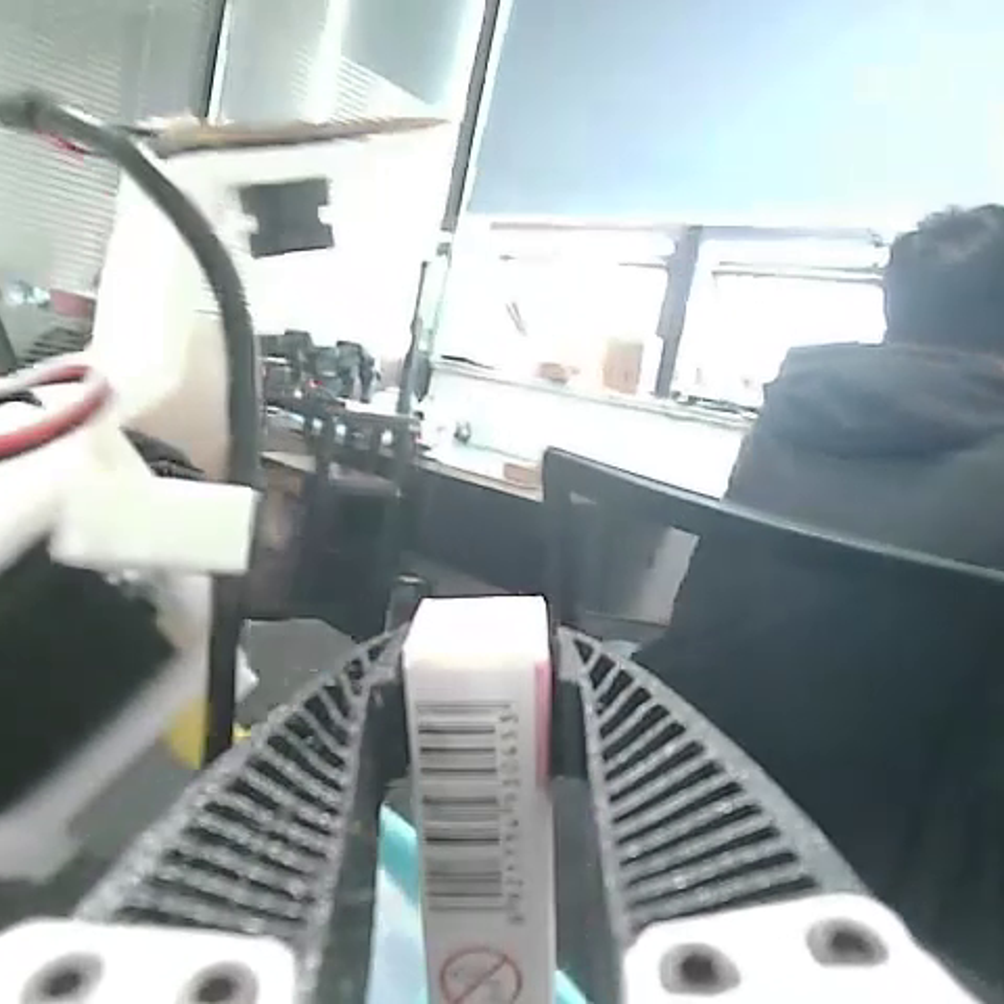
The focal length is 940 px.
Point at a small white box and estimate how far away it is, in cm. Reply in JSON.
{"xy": [480, 795], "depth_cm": 12.1}
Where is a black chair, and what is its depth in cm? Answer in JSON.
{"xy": [804, 670], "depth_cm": 67.3}
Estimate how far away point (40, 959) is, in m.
0.071
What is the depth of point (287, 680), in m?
0.621
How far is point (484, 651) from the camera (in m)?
0.117
